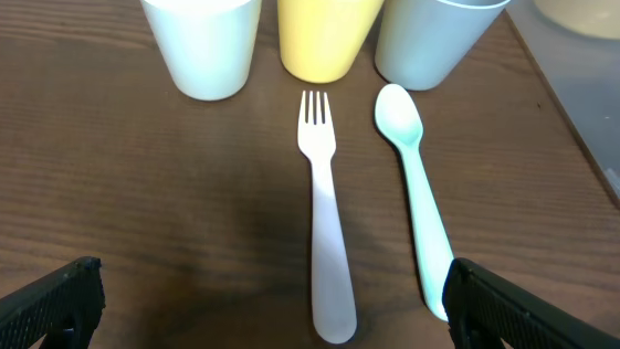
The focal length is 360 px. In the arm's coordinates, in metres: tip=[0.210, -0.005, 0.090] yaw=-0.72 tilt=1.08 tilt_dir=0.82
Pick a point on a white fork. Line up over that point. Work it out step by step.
White fork: pixel (330, 284)
Going straight down, the gripper lands at: (253, 338)
Error right in the picture: about 0.041 m
Error up in the picture: about 0.026 m
Picture right, in the arm's axes = (cos(yaw), sin(yaw)) = (cos(-0.72), sin(-0.72)) = (0.752, -0.659)
Picture up, in the arm's axes = (-sin(yaw), cos(yaw)) = (0.659, 0.752)
Move = error right * picture right + error up * picture up = 0.041 * (0.752, -0.659) + 0.026 * (0.659, 0.752) = (0.048, -0.007) m
New position = tip + move = (0.210, -0.005) + (0.048, -0.007) = (0.258, -0.012) m
Distance to move = sqrt(0.048^2 + (-0.007)^2) = 0.049 m
Lined up to begin with (within 0.02 m)? 0.049 >= 0.02, so no
